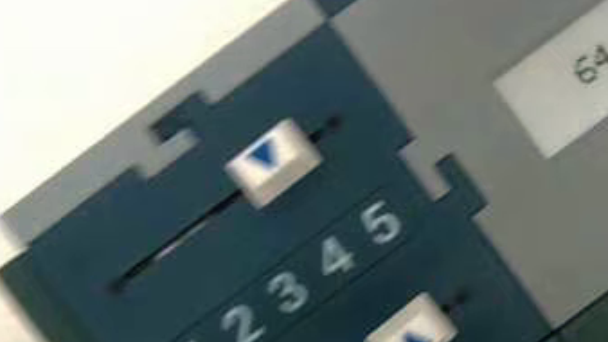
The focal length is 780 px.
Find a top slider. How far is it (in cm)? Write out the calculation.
Pixel: (276, 162)
Endpoints: (241, 188), (306, 137)
Size in pixels = sqrt((306 - 241)^2 + (188 - 137)^2) = 83 px
Real size ≈ 2.0 cm
Distance from the camera = focal length * real size / size in pixels = 780 * 2.0 / 83 = 18.8 cm
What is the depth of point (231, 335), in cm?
20.6
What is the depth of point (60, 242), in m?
0.203
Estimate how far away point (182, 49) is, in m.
0.286
